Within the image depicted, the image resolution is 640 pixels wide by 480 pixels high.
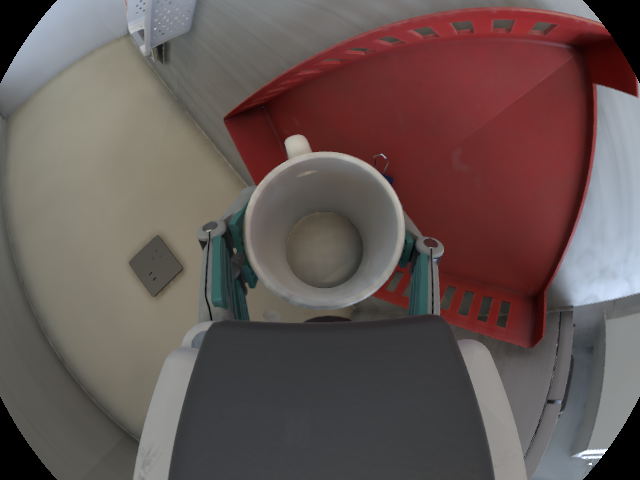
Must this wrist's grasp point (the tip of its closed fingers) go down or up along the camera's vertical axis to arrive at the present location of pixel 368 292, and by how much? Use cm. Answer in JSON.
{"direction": "down", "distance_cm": 3.4}

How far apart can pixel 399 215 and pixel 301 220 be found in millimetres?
108

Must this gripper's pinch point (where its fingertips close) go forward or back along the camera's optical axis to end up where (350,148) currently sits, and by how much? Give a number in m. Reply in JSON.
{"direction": "forward", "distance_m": 0.077}

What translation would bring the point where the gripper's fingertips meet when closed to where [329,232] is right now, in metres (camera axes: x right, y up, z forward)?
(0.006, -0.003, 0.057)

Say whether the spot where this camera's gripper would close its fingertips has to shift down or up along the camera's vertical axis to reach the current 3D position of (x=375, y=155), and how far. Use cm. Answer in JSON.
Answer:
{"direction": "up", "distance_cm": 7.3}

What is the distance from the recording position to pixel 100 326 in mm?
235

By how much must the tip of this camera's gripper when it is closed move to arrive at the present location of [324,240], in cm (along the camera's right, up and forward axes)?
(0.2, -1.1, 5.6)

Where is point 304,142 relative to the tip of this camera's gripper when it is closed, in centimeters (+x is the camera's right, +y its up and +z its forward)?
(-1.2, 4.8, -1.3)

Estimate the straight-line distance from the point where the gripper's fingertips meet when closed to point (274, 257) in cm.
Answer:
4.0

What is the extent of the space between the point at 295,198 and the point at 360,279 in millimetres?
70

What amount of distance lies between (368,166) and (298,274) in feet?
0.371

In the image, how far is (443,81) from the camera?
10.7cm

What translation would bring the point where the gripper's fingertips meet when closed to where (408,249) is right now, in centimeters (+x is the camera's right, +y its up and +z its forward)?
(4.2, -1.5, -3.1)

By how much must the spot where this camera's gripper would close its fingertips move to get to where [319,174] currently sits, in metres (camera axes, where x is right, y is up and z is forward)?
(-0.003, 0.029, -0.007)

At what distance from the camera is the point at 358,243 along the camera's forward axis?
187mm

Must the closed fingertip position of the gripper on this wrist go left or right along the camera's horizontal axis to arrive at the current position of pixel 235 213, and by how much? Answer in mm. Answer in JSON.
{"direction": "left", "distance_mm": 45}

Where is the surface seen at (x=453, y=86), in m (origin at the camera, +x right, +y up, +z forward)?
(0.096, 0.110, 0.105)

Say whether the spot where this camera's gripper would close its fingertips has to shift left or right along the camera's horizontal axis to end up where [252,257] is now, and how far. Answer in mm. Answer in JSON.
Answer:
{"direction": "left", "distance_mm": 34}

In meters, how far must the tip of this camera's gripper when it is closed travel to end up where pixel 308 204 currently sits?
0.042

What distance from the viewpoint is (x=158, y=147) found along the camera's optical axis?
1.172 ft
